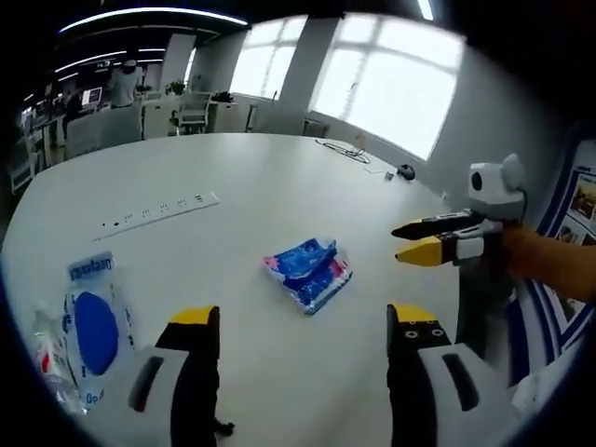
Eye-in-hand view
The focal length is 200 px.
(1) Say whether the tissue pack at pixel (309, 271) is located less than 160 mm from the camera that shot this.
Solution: no
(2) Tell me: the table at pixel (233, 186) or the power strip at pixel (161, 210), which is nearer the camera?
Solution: power strip
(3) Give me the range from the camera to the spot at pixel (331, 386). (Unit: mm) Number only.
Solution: 168
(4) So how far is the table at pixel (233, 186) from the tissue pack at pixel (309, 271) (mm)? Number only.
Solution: 309
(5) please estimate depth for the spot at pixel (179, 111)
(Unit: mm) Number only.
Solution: 2185
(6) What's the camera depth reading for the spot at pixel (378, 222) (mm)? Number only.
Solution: 553
